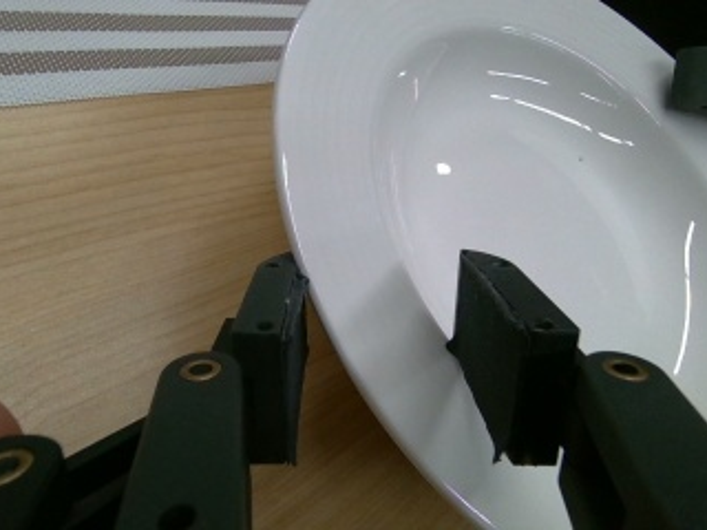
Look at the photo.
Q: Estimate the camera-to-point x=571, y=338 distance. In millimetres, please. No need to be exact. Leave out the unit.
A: 71
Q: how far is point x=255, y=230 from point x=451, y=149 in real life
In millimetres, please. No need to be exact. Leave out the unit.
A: 78
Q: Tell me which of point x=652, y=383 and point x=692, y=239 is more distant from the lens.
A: point x=692, y=239
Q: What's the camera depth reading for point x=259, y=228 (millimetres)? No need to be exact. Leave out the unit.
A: 178
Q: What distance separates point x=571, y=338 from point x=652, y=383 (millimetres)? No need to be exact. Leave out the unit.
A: 11
